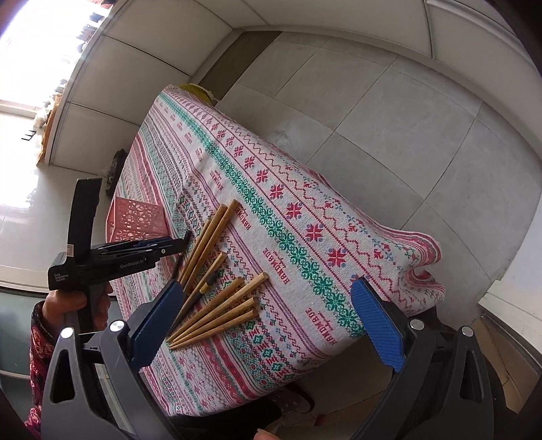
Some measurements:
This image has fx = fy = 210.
Is the point at 352,315 farther from the camera than the point at 200,321, or is it the other way around?
the point at 200,321
How far does the camera sit from the point at 144,309?
approximately 3.1 inches
Which has the larger depth value, the point at 333,329 or the point at 258,385?
the point at 258,385
What's the range from the camera to the point at 363,219?
approximately 6.6 inches
